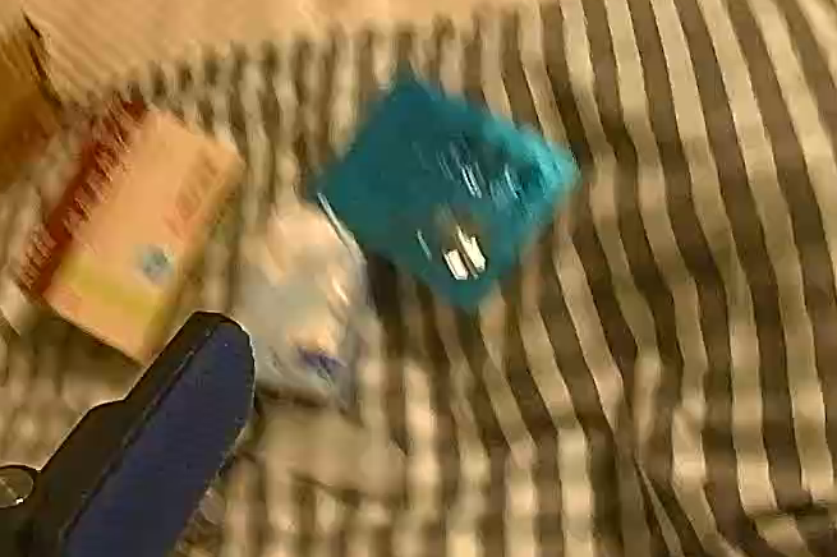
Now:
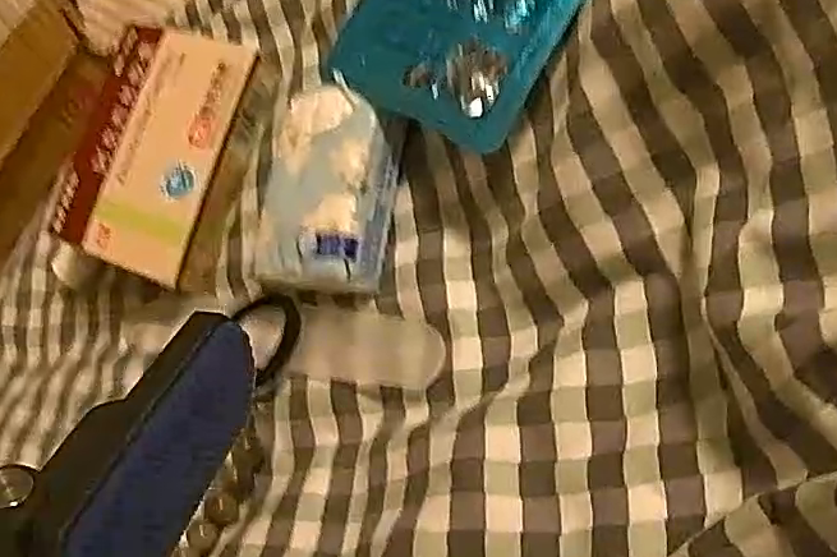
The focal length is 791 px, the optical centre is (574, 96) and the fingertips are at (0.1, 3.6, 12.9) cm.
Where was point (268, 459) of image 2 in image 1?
[228, 532]
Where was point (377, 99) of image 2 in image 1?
[364, 237]
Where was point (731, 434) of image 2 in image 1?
out of view
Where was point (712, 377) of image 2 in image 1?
[641, 518]
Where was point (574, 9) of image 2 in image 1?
[558, 204]
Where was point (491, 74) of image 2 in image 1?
[476, 244]
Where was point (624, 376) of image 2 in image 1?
[564, 507]
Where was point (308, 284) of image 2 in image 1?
[277, 385]
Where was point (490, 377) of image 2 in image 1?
[443, 491]
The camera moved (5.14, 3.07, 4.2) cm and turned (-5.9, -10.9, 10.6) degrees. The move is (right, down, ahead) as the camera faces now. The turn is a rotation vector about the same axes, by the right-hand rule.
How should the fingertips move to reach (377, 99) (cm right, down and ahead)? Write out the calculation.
Same point in image 1: (364, 237)
Lens distortion: small
Without the rotation = (364, 237) rotated by (5.9, 10.9, -10.6) degrees = (541, 173)
Disparity in x = 541 - 377 = 164 px
Pixels from centre = 541 - 574 = -33 px
Depth = (focal length * move right - pixels from centre * move ahead) / disparity = (791 * 5.14 - (-33) * 4.2) / 164 = (4065.74 - (-138.6)) / 164 = 4204.34 / 164 = 25.6 cm
Right of the camera = (x - centre x) * depth / focal length = (377 - 574) * 25.6 / 791 = -6.4 cm
Down from the camera = (y - centre y) * depth / focal length = (99 - 96) * 25.6 / 791 = 0.1 cm
Offset = (right, down, depth) - fingertips = (-6.4, 0.1, 25.6) - (0.1, 3.6, 12.9) = (-6.5, -3.5, 12.7) cm
Between the fingers? no
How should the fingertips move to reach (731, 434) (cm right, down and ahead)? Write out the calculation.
Same point in image 1: out of view, so can't triangulate
Depth ≈ 17.5 cm
Right of the camera ≈ 3.8 cm
Down from the camera ≈ 8.2 cm
Offset = (right, down, depth) - fingertips = (3.8, 8.2, 17.5) - (0.1, 3.6, 12.9) = (3.7, 4.6, 4.6) cm
Between the fingers? no
